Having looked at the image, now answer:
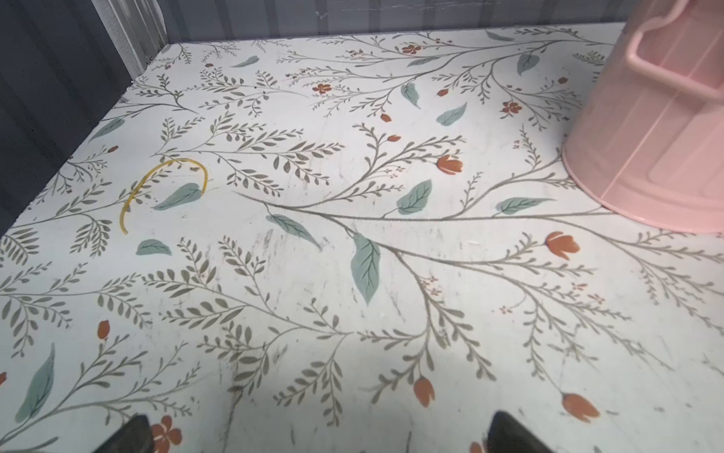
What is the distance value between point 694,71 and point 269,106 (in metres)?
0.237

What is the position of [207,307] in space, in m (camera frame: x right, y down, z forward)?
(-0.078, 0.038, 0.160)

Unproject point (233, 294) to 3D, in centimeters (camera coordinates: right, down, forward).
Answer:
(-6.7, 3.3, 16.5)

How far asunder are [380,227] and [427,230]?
2.6 centimetres

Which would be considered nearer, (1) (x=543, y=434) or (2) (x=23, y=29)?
(1) (x=543, y=434)

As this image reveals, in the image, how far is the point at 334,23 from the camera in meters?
0.379

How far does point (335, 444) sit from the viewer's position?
0.127 meters

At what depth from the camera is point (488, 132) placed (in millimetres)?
242

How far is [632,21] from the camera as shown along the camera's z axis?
0.551 feet

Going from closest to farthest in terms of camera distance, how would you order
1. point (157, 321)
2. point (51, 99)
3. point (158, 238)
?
point (157, 321) < point (158, 238) < point (51, 99)

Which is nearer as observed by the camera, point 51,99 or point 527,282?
point 527,282

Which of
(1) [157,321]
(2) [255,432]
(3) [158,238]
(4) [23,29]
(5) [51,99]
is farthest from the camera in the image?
(5) [51,99]

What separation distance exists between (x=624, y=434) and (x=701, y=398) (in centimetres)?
3.4

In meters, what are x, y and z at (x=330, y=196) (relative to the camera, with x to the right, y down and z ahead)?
(-0.021, -0.017, 0.207)

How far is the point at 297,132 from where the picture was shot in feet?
0.813

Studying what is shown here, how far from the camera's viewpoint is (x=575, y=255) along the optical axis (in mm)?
181

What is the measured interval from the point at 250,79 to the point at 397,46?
0.136m

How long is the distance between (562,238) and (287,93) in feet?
0.716

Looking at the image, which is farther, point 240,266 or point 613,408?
point 240,266

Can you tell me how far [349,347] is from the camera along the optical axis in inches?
5.90

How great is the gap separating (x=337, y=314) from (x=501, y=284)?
0.261 ft

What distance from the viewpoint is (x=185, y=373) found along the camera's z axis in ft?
0.461

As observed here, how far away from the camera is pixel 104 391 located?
134mm
